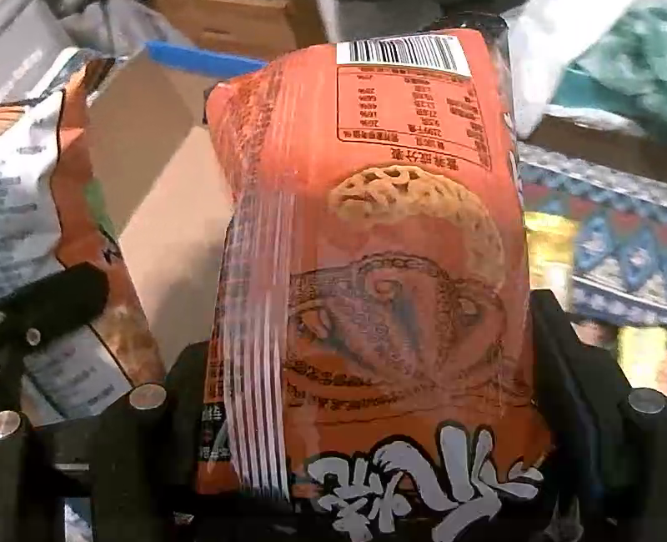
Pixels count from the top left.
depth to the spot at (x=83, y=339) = 15.3 centimeters.
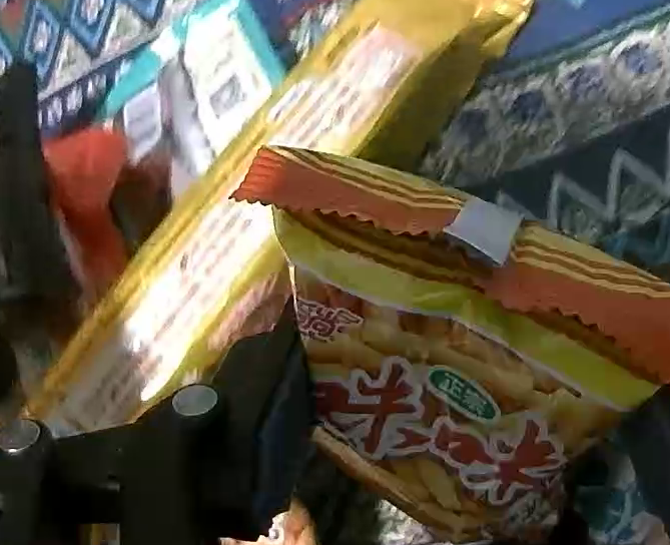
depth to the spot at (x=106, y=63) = 25.0 centimeters.
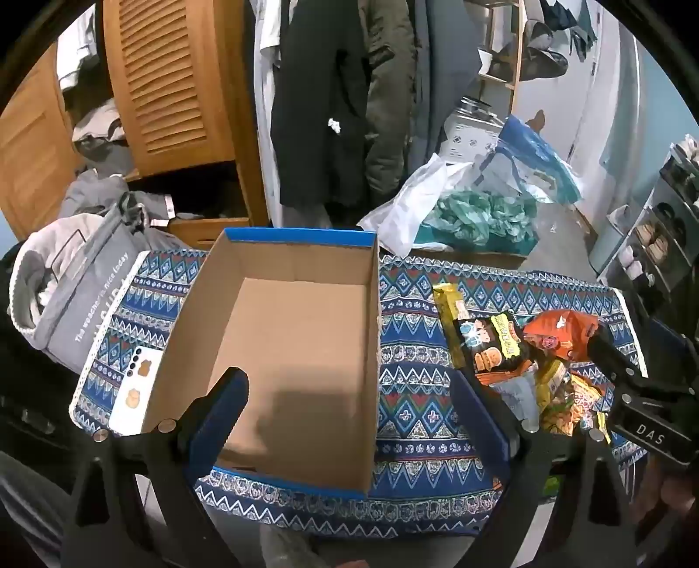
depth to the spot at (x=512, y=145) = 41.3 centimeters.
